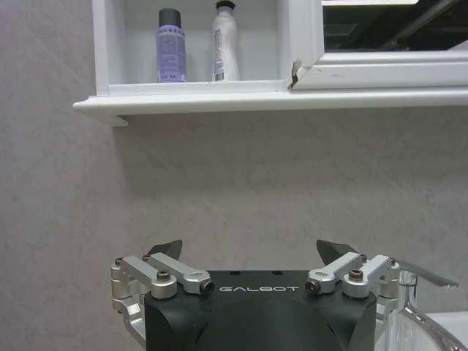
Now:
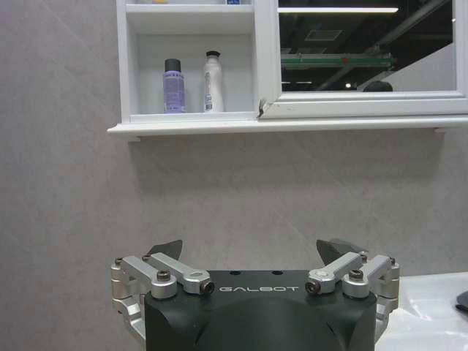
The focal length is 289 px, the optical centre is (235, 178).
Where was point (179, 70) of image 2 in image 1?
[178, 25]
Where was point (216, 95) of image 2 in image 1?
[230, 61]
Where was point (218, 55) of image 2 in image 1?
[232, 6]
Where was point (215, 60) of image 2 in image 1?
[228, 13]
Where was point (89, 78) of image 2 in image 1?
[61, 43]
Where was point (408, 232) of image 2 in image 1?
out of view
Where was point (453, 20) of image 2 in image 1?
out of view
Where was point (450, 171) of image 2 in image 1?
out of view
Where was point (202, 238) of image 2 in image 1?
[209, 255]
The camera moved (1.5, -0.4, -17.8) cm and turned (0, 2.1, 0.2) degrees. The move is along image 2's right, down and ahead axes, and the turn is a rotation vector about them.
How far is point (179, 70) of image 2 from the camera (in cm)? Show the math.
Match in image 1: (178, 25)
Lens distortion: small
With the camera's turn undone = (178, 25) rotated by (0, -2.1, -0.2) degrees = (166, 24)
Disparity in y = 24 - 70 = -46 px
Pixels from centre = 24 - 178 = -154 px
Depth = (focal length * move down - pixels from centre * move ahead) / disparity = (289 * (-0.4) - (-154) * (-17.8)) / (-46) = (-115.6 - 2741.2) / (-46) = -2856.8 / (-46) = 62.1 cm
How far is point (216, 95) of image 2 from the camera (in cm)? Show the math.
Match in image 1: (230, 61)
Lens distortion: small
With the camera's turn undone = (230, 61) rotated by (0, -2.1, -0.2) degrees = (219, 61)
Disparity in y = 61 - 95 = -34 px
Pixels from centre = 61 - 178 = -117 px
Depth = (focal length * move down - pixels from centre * move ahead) / disparity = (289 * (-0.4) - (-117) * (-17.8)) / (-34) = (-115.6 - 2082.6) / (-34) = -2198.2 / (-34) = 64.7 cm
